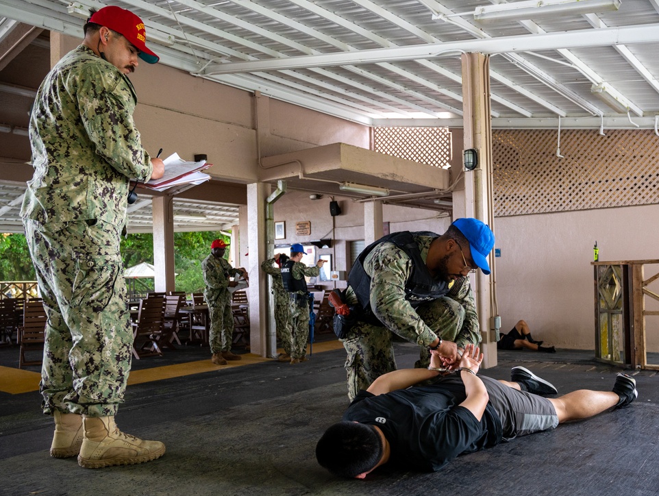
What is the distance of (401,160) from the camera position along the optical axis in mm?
8714

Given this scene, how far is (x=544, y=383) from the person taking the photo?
4286mm

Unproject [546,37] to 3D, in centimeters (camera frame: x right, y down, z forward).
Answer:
(223, -216, 595)

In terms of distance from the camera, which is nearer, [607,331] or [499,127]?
[607,331]

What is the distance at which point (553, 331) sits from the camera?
9395 millimetres

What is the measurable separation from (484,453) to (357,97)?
7.04 m

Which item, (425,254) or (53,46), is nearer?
(425,254)

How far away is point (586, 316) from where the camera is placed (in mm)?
9102

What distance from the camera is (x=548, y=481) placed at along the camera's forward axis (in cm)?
272

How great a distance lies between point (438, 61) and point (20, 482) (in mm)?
6414

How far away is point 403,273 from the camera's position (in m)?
3.15

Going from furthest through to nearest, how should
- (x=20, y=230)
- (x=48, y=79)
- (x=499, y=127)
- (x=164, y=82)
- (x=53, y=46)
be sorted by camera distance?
1. (x=20, y=230)
2. (x=499, y=127)
3. (x=164, y=82)
4. (x=53, y=46)
5. (x=48, y=79)

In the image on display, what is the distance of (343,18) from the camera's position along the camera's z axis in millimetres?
6222

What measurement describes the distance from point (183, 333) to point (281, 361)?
5.26 meters

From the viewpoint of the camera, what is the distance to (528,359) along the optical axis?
313 inches

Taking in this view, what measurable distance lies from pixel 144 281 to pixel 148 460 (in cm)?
2866

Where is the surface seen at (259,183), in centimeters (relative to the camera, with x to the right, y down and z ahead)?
(-102, -93, 844)

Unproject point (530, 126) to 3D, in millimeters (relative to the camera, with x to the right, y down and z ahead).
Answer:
(3265, -1975, 9429)

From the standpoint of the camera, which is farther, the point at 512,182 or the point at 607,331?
the point at 512,182

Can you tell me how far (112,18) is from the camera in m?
2.88

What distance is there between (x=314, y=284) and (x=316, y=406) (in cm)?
889

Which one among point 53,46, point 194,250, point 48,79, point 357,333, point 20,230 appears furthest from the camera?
point 194,250

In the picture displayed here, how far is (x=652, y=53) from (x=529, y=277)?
4161 millimetres
